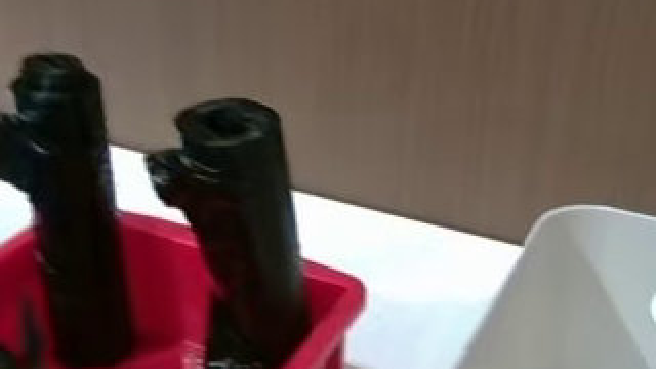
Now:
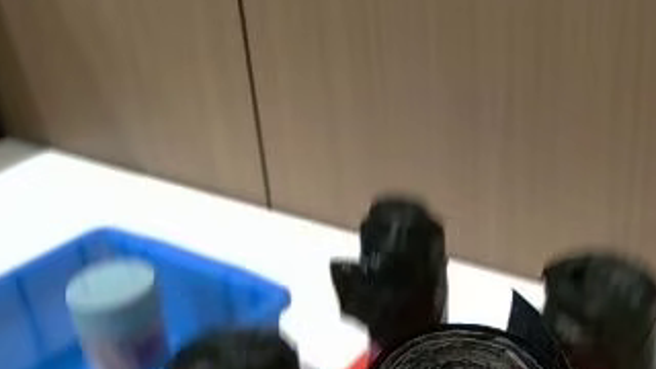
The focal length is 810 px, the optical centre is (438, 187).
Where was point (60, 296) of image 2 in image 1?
out of view
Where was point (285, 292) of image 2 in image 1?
out of view
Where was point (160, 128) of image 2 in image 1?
out of view
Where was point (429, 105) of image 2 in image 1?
out of view
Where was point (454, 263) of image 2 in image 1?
hidden
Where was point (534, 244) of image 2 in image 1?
hidden
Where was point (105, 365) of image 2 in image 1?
out of view
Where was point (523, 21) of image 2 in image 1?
out of view
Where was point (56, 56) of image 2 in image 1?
out of view
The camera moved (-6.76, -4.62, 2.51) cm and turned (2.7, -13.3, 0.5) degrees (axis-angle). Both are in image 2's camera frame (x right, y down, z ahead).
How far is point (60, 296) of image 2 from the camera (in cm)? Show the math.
Match in image 1: out of view, so can't triangulate
Depth ≈ 52.8 cm
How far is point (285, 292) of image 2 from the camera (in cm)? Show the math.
Match in image 1: out of view, so can't triangulate
Depth ≈ 47.4 cm
